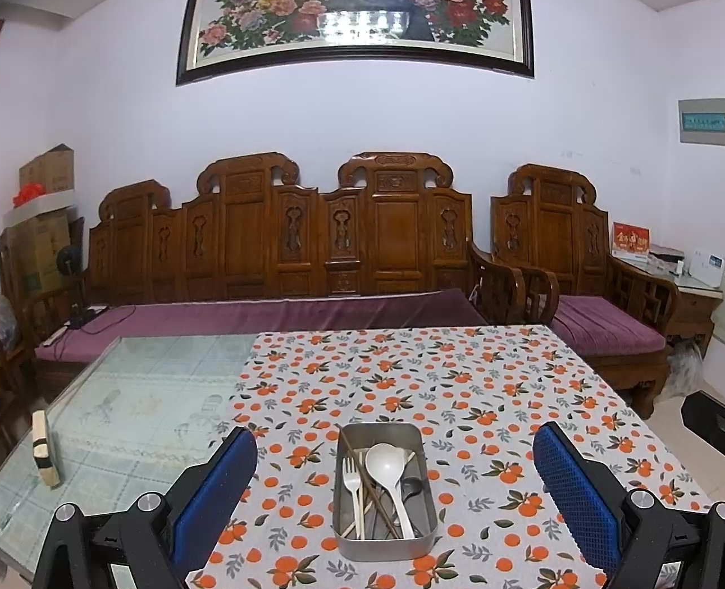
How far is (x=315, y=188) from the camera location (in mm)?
1543

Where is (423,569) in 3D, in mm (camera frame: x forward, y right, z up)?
(305, 64, -320)

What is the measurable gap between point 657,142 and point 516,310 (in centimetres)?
169.7

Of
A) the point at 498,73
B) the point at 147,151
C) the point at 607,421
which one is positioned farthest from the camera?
the point at 147,151

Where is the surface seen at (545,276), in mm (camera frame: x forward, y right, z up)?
(1034, 602, 71)

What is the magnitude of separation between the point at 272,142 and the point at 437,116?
0.785m

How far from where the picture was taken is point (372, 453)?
0.450m

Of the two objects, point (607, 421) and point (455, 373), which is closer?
point (607, 421)

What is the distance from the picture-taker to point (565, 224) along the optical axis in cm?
152.2

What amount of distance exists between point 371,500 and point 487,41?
1.893 metres

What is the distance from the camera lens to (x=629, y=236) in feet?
4.875

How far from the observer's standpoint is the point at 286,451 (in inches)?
20.19

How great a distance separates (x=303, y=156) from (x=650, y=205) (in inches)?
77.88

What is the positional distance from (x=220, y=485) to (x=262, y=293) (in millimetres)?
1549

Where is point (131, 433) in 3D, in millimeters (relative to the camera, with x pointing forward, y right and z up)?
(535, -469, -256)

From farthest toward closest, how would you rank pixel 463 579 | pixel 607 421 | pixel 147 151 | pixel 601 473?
1. pixel 147 151
2. pixel 607 421
3. pixel 463 579
4. pixel 601 473

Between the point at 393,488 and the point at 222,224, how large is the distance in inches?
58.57

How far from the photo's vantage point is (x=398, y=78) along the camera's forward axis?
1410 mm

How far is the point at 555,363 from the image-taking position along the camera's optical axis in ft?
2.422

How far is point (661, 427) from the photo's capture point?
105.0 cm

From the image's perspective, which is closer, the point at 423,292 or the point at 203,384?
the point at 203,384

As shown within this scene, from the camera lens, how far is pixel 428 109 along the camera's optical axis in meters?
1.453

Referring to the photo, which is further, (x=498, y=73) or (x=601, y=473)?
(x=498, y=73)
